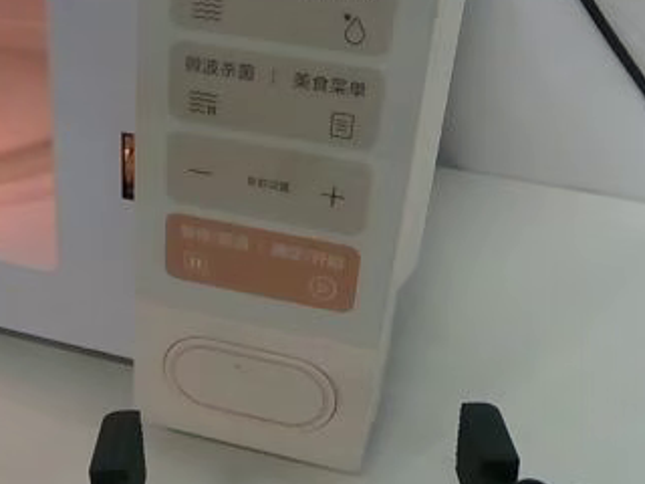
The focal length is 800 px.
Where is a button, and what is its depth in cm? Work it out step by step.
Location: (234, 380)
Edges: (166, 363), (335, 402)
Size in the image = √((335 − 166)² + (402 − 363)²) = 173 px
Actual size ≈ 5.5 cm
Depth = focal length × actual size / size in the image = 800 × 5.5 / 173 = 25.4 cm
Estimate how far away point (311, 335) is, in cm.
23.8
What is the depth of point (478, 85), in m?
0.494
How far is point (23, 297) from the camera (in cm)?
28.1
